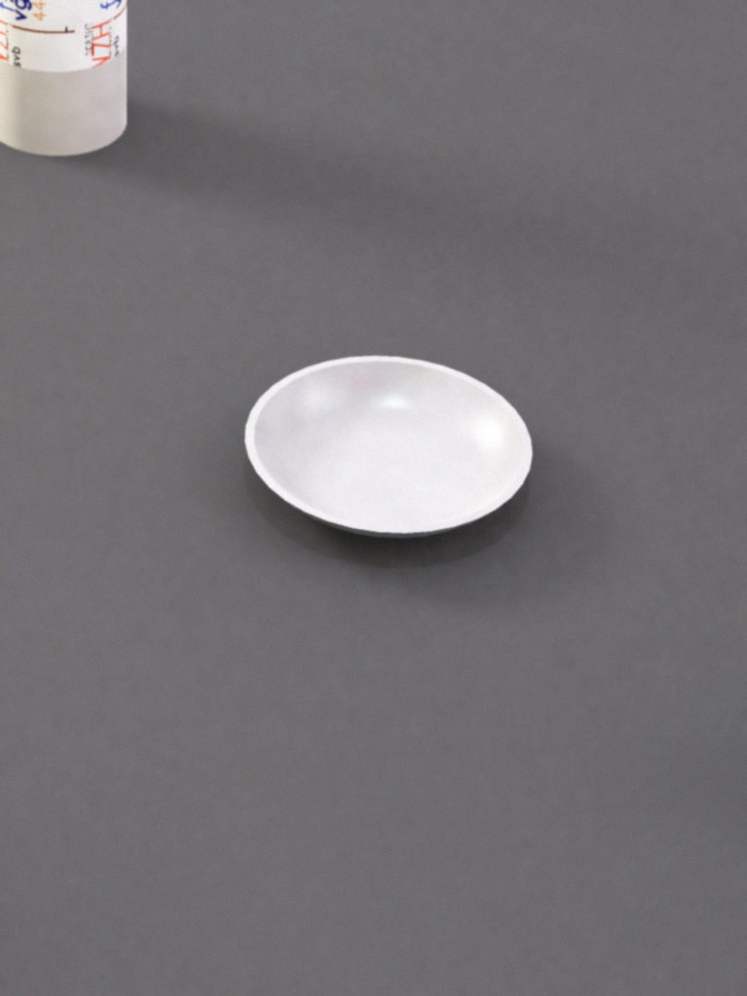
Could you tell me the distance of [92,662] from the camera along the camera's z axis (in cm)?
72.7

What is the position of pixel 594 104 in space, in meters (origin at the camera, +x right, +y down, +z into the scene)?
(0.100, -0.179, 1.031)

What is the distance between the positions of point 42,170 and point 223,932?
417mm

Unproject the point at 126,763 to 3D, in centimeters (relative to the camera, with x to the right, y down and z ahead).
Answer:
(-7.5, 8.1, 69.4)

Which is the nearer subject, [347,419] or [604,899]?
[604,899]

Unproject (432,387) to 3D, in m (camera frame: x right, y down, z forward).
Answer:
(0.022, -0.040, 0.832)

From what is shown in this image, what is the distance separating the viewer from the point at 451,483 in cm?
80.4

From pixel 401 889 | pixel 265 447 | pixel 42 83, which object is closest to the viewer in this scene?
pixel 401 889

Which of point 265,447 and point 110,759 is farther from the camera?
point 265,447

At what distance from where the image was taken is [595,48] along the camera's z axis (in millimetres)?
1074

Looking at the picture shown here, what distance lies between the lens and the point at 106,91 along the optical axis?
959 mm

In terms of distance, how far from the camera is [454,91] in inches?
40.63

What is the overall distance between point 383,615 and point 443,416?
104mm

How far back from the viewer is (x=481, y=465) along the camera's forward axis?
81.0 cm

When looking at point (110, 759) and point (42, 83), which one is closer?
point (110, 759)

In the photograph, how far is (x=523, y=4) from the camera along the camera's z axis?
3.621 ft

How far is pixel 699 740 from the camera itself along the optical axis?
718 millimetres

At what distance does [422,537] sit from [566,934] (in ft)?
0.584

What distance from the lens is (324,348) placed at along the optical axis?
0.870m

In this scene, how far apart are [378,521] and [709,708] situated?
0.438 ft

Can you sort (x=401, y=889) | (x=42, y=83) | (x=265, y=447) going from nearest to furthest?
(x=401, y=889), (x=265, y=447), (x=42, y=83)

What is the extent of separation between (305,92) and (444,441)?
0.863 ft

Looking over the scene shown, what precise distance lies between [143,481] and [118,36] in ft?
0.794
